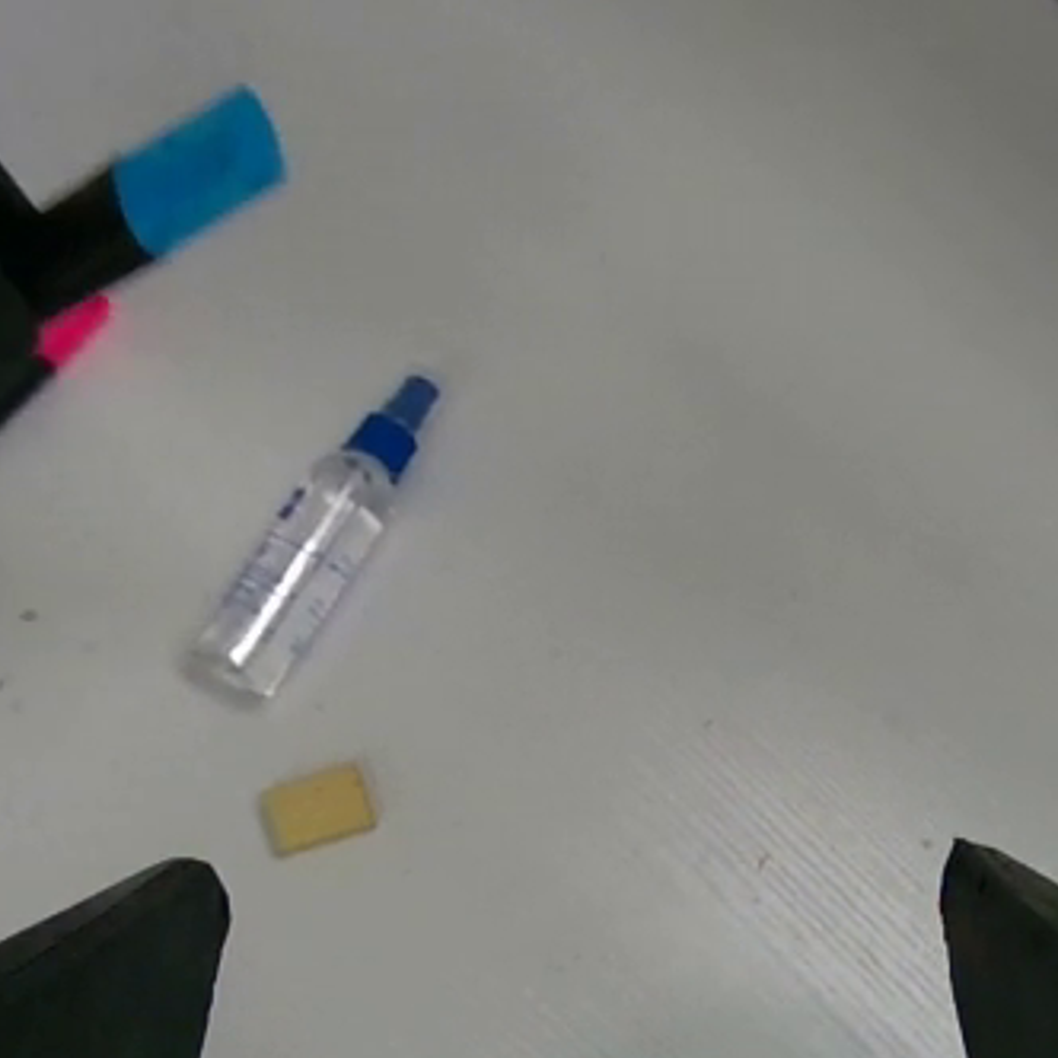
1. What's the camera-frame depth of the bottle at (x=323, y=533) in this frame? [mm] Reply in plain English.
The z-distance from the camera to the bottle at (x=323, y=533) is 428 millimeters.
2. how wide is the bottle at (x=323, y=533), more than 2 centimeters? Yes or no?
yes
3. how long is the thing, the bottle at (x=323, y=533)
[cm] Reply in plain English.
End to end, the bottle at (x=323, y=533) spans about 13.1 centimeters.
